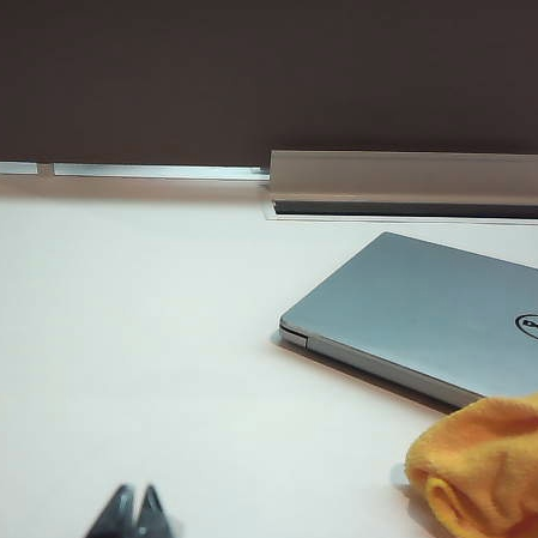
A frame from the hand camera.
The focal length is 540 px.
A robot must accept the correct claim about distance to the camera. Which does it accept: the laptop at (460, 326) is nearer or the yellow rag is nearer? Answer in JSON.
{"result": "the yellow rag is nearer"}

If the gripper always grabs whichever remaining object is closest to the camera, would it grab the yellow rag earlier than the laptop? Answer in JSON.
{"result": "yes"}

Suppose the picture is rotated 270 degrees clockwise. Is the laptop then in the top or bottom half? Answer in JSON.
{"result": "top"}

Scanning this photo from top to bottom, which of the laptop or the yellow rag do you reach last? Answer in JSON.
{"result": "the yellow rag"}

